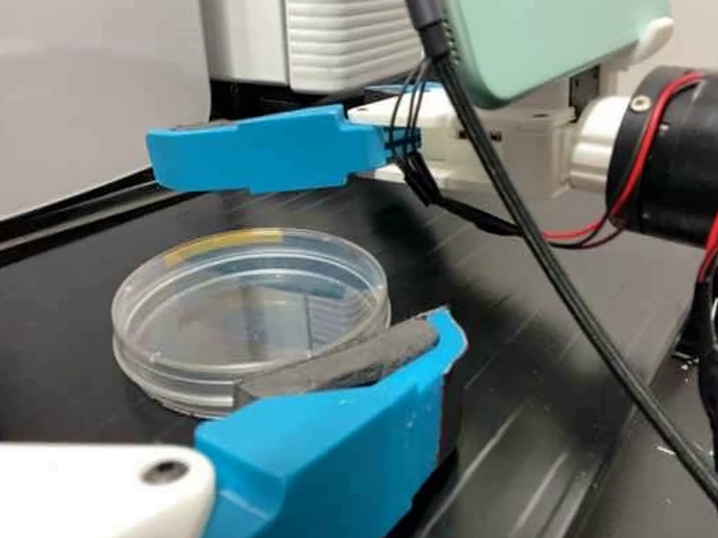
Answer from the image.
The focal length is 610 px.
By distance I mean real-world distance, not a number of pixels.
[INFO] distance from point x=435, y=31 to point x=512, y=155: 8.9 centimetres.
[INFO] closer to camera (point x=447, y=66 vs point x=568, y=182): Point x=447, y=66.
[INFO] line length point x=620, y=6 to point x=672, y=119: 4.7 centimetres.
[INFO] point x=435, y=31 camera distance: 13.0 centimetres.
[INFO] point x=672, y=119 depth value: 17.1 centimetres.
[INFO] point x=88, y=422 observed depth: 18.8 centimetres.
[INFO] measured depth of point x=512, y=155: 21.0 centimetres.
